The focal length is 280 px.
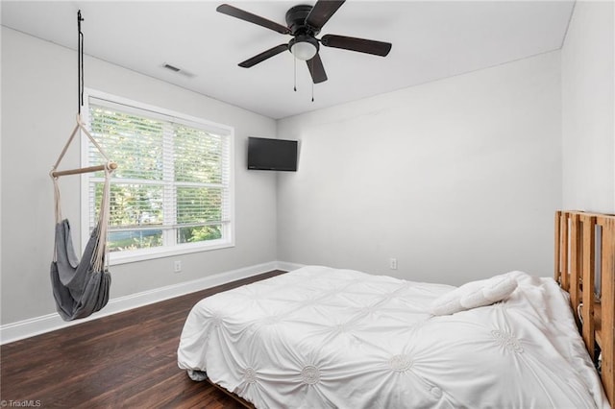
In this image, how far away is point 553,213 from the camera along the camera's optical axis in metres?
2.76

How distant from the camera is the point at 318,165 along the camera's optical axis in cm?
441

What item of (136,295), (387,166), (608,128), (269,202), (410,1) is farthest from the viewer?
(269,202)

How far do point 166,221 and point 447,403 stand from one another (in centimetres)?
341

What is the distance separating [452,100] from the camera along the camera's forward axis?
3262 millimetres

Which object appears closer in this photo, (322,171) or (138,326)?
(138,326)

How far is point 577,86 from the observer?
2.10 meters

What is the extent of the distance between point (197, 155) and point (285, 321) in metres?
2.99

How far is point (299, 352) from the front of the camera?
4.43 ft

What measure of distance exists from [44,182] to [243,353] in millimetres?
2458

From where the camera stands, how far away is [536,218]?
2.83 metres

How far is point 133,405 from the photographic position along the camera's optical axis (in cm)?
161

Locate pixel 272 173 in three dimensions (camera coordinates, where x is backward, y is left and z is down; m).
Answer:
(-4.86, 0.61, -0.54)

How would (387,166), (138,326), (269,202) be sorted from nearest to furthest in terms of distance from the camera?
(138,326)
(387,166)
(269,202)

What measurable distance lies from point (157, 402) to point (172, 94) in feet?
10.6

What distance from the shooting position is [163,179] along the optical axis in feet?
11.3

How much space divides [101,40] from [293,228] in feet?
10.9

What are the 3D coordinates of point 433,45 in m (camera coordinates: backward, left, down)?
(-2.62, -1.19, -1.49)

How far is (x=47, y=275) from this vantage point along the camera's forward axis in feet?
8.31

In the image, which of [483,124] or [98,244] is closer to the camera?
[98,244]

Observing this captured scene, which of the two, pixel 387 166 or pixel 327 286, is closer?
pixel 327 286

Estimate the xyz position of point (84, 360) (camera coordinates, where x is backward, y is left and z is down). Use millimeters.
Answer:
(-2061, 1649, 1153)

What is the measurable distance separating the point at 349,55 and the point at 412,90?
3.85 feet
